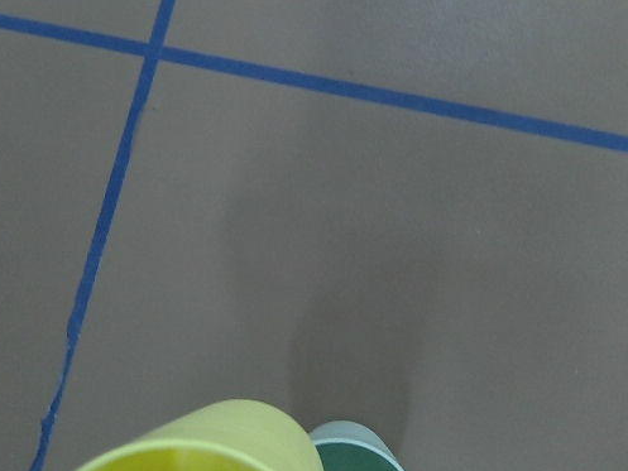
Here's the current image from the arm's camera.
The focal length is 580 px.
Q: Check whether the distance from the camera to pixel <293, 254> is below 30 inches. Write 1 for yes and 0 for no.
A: 1
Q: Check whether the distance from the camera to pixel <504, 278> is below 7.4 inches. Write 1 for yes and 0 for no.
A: 0
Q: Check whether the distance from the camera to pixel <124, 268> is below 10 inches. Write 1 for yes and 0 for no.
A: 0
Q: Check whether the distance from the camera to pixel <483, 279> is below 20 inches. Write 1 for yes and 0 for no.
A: 1
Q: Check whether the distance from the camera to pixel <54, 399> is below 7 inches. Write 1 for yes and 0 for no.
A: 0
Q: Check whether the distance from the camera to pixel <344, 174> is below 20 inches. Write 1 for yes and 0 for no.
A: 1
